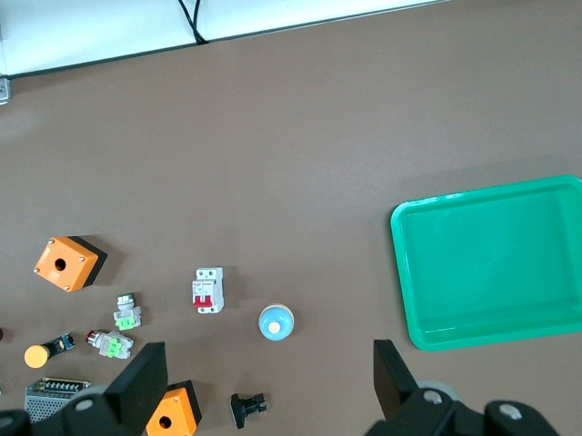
- Is the spot at pixel (391, 355) farther from the camera than the spot at pixel (399, 331)? Return JSON.
- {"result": false}
- Using depth, how far is the spot at pixel (230, 337) from the spot at pixel (373, 416) (millimeters)? Return JSON.
- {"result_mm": 301}
- what's the real distance the spot at pixel (84, 365) to the spot at pixel (399, 331)
[millimeters] Return JSON.
- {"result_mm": 611}
- depth from camera for the spot at pixel (71, 198)
[millimeters] Return JSON.
- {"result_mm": 684}
- What is the depth value of the spot at pixel (230, 337) (millimeters)? Return JSON.
- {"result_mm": 662}
- Tell me how far into the scene the spot at pixel (183, 238) sits, measured from the camera. [millimeters] Return JSON.
- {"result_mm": 668}
